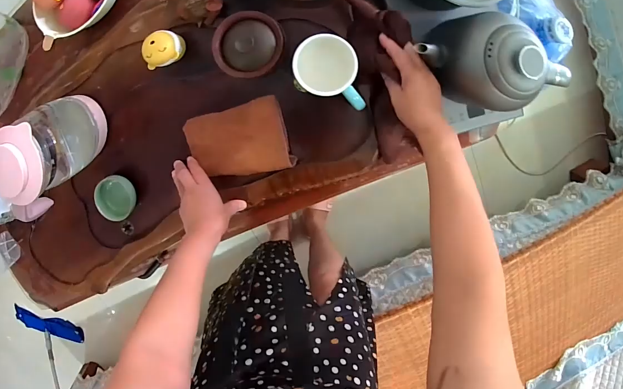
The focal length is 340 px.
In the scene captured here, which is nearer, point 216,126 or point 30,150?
point 30,150

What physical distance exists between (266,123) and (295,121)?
0.636 ft

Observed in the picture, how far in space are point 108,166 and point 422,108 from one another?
538 mm

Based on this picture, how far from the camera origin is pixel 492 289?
288mm

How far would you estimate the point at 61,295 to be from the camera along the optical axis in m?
0.637

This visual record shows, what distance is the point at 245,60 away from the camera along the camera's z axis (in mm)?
434

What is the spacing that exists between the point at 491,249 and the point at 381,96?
0.300 meters

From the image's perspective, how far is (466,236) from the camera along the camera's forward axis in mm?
322

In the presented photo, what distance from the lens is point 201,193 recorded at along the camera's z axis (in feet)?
1.637

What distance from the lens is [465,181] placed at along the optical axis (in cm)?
36.2

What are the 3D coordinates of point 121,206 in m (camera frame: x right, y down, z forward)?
(-0.329, 0.013, 0.529)

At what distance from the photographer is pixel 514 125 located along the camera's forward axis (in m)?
0.985

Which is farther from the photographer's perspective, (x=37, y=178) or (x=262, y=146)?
(x=262, y=146)

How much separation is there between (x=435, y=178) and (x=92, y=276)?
0.670m

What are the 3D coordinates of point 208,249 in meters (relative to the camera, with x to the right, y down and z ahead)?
(-0.140, 0.073, 0.443)

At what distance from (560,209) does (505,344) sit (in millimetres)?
865

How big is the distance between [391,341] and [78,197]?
78.6 centimetres

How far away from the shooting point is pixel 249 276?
722mm

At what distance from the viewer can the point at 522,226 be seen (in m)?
0.892

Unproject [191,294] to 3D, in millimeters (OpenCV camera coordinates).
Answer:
(-145, 117, 378)

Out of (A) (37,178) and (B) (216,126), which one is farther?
(B) (216,126)
